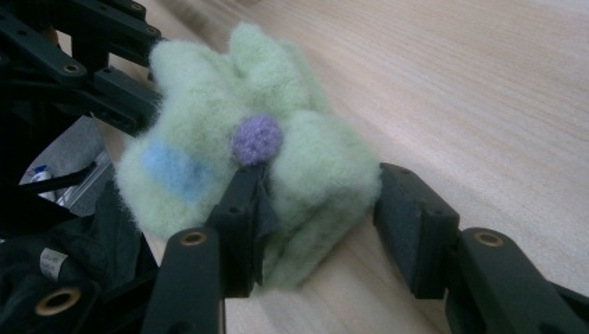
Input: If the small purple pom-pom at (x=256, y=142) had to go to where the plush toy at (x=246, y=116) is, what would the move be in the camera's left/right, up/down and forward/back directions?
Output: Left 3 mm / up 8 mm / forward 4 mm
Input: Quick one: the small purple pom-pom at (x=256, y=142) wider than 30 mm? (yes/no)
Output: No
